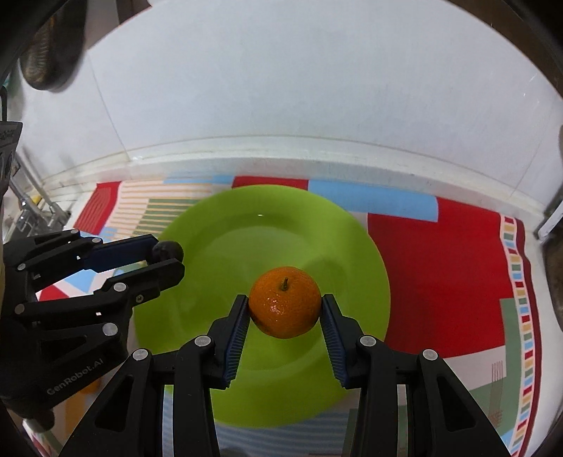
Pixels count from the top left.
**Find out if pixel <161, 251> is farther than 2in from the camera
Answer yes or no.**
Yes

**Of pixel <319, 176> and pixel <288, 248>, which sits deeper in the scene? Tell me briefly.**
Comparing pixel <288, 248> and pixel <319, 176>, the more distant object is pixel <319, 176>.

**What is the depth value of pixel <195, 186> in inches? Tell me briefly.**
Relative to the camera, pixel <195, 186> sits at a depth of 9.6in.

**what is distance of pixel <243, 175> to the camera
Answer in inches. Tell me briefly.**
Pixel <243, 175> sits 9.5in from the camera.

